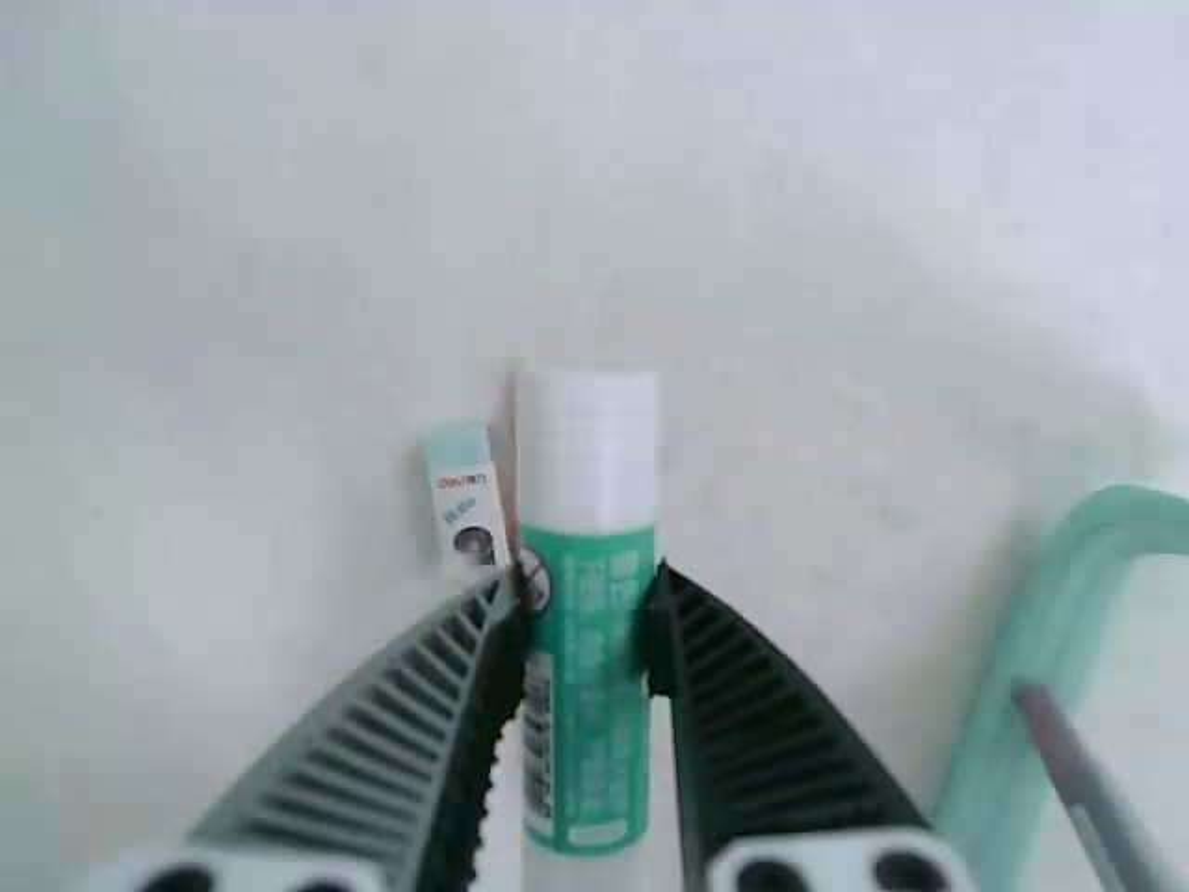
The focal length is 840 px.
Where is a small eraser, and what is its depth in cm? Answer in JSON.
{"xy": [457, 493], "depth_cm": 21.0}
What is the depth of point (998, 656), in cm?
22.7
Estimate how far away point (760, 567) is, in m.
0.217
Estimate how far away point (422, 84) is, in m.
0.199
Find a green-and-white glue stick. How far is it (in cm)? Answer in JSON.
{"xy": [586, 630], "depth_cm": 12.7}
